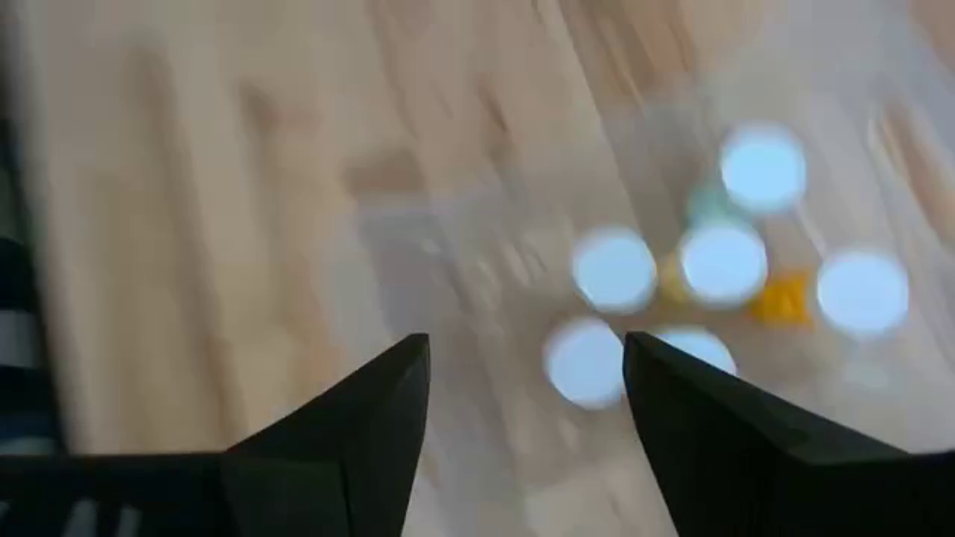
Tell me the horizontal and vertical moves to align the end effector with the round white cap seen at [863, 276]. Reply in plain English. 10.3 cm to the right and 0.2 cm up.
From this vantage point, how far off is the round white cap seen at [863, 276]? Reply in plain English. Somewhere near 14.5 cm.
